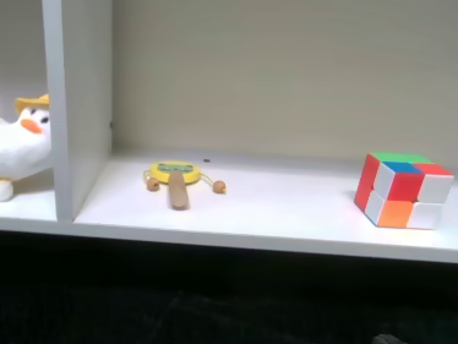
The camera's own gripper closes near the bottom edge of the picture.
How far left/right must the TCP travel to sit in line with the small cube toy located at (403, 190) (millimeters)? Right 178 mm.
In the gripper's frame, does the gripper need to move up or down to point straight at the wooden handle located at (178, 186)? Down.
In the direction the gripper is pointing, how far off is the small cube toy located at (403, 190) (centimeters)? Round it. 22 cm.
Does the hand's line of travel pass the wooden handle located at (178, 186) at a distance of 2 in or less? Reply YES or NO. NO.
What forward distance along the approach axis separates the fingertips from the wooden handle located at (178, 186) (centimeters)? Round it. 26 cm.
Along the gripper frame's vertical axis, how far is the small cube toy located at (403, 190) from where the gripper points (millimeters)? Down 59 mm.
